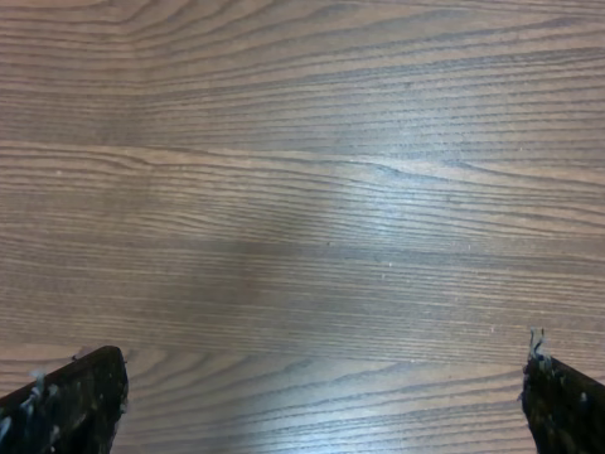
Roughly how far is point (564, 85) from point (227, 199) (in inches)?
11.11

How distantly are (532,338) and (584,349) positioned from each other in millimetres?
44

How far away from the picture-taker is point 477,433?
32.3 centimetres

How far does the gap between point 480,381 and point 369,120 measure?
0.228 meters

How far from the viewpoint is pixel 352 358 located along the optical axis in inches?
12.87

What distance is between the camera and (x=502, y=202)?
31.6 centimetres

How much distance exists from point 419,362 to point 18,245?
0.335 meters

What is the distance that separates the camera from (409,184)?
1.050 ft

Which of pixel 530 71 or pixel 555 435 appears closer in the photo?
pixel 555 435

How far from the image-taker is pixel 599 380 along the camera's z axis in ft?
1.034

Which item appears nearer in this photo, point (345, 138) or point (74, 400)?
point (74, 400)

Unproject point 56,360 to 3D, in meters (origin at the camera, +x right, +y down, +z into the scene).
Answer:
(-0.198, 0.107, 0.342)

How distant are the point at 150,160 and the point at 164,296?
10.9 centimetres

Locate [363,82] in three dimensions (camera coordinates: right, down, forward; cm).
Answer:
(4.8, -11.4, 32.0)

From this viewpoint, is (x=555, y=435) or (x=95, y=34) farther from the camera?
(x=95, y=34)

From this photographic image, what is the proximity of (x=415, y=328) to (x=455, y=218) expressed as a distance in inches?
3.68

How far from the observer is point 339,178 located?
0.323 meters

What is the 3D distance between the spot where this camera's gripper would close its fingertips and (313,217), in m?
0.234

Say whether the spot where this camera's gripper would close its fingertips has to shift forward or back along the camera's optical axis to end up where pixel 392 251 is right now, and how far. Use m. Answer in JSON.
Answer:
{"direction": "forward", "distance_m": 0.227}

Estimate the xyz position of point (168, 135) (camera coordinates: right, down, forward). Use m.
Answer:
(-0.105, -0.072, 0.330)

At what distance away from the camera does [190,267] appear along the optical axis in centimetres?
33.2

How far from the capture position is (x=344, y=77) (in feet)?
1.051

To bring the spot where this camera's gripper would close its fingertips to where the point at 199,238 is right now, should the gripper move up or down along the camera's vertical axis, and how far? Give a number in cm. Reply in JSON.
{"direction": "up", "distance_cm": 2.4}

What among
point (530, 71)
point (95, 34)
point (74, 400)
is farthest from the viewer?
point (95, 34)

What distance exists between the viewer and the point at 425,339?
1.059 feet

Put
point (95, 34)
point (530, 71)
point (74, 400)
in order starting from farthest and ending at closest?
point (95, 34) > point (530, 71) > point (74, 400)

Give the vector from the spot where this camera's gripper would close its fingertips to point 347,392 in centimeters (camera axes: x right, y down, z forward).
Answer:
(3.1, 10.0, 23.3)
